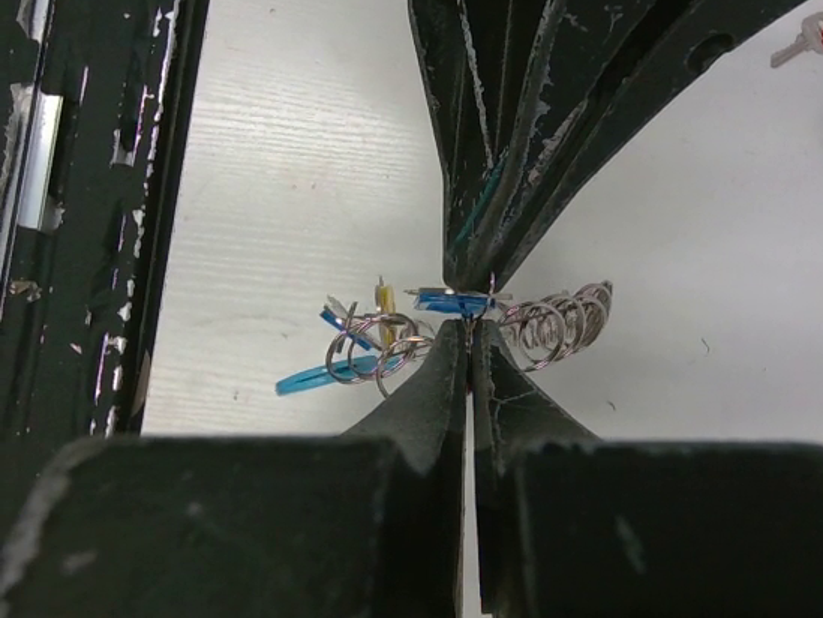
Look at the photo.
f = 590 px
Which way, left or right, is the correct direction to pan the camera to centre the silver key at [811, 38]?
A. right B. left
=> A
To centre the silver key at [811, 38] in the shot, which way should the camera pan, left or right?
A. left B. right
=> B
